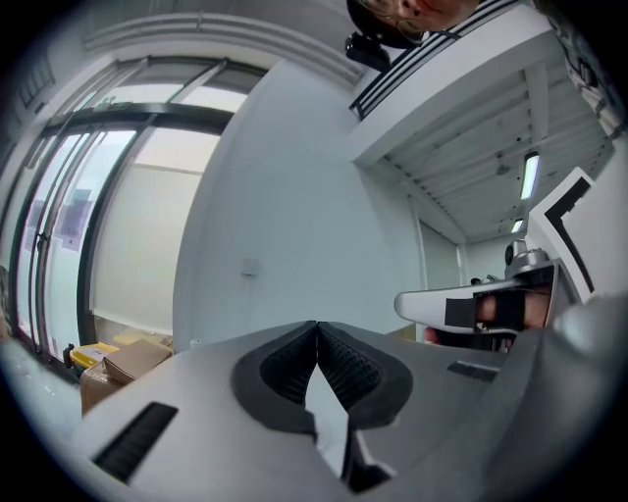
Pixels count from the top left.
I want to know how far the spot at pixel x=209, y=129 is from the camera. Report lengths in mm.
around 972mm
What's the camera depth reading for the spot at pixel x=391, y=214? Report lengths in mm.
around 1477mm
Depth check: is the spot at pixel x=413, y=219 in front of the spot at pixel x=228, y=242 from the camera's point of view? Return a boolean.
false
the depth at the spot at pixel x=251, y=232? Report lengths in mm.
around 768mm
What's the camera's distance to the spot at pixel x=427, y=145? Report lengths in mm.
around 1216mm
